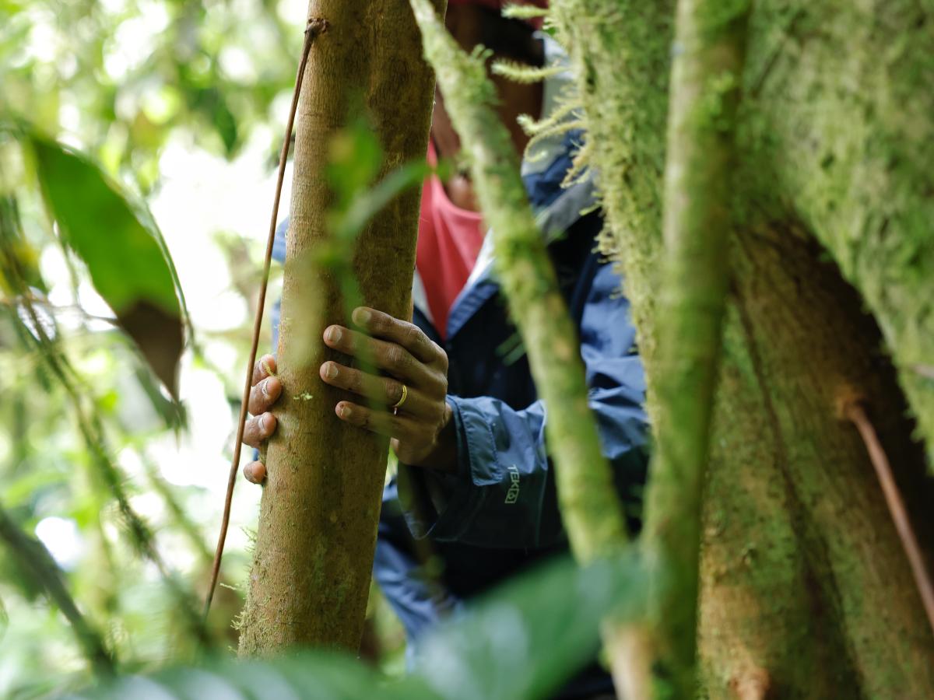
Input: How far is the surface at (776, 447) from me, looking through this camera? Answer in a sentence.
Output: The camera is 106 centimeters from the surface at (776, 447).
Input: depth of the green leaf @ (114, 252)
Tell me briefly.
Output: 88 centimeters from the camera.
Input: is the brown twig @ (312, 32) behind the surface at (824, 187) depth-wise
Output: Yep.
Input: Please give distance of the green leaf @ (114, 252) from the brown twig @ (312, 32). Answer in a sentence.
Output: It comes to 52 centimeters.
